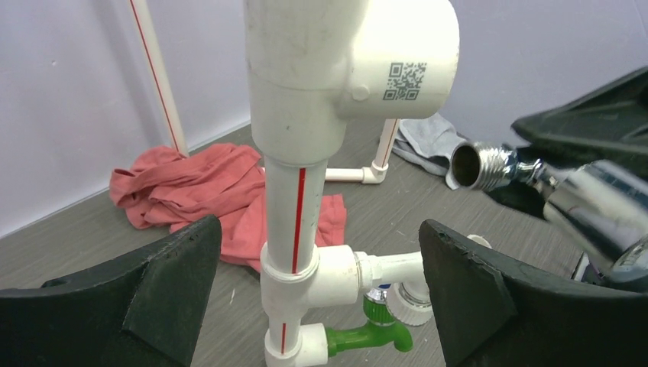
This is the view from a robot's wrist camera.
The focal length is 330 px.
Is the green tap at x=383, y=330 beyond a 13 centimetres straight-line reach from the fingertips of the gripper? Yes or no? Yes
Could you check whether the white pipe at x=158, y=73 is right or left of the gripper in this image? left
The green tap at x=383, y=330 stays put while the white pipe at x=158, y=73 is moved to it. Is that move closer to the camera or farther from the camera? closer
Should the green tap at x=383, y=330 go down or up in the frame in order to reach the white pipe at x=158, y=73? up
